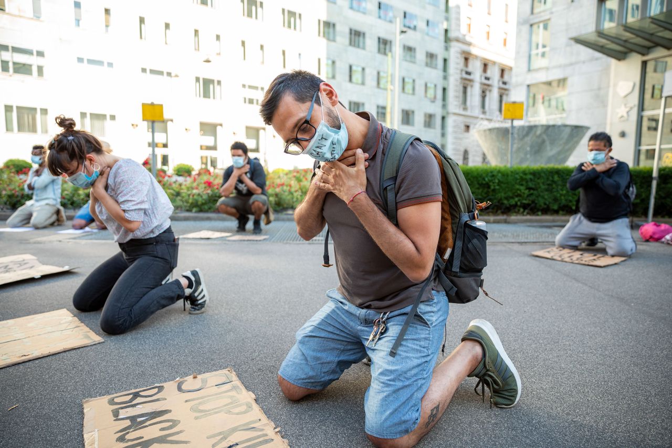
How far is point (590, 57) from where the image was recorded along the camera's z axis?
19.8 m

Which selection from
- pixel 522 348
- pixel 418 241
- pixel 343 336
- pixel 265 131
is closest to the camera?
pixel 418 241

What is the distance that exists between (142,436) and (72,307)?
2.60 metres

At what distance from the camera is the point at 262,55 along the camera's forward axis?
35.7m

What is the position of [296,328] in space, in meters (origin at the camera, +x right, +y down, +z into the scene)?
(-0.33, 0.88, 3.74)

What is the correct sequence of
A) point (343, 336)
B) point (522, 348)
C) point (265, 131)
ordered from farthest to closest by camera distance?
1. point (265, 131)
2. point (522, 348)
3. point (343, 336)

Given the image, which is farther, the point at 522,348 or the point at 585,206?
the point at 585,206

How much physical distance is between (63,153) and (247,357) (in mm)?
2172

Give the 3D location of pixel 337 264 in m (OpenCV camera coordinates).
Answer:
(0.01, 0.25, 2.73)

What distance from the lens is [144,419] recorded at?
233 cm

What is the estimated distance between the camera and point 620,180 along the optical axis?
6.31 metres

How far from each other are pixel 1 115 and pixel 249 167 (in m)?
26.8

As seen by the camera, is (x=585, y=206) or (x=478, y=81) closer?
(x=585, y=206)

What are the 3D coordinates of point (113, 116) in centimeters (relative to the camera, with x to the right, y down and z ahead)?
(-1508, -725, 3009)

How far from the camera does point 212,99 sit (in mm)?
33438

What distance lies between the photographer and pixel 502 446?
7.12 feet

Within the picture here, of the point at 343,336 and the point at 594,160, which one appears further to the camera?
the point at 594,160

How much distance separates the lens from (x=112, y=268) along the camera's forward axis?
13.4 ft

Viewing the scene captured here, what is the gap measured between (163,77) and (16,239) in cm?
2652

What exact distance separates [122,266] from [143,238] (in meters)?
0.44

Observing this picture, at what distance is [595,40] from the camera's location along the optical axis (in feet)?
57.8

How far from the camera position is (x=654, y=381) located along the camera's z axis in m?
2.82

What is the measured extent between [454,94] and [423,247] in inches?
1937
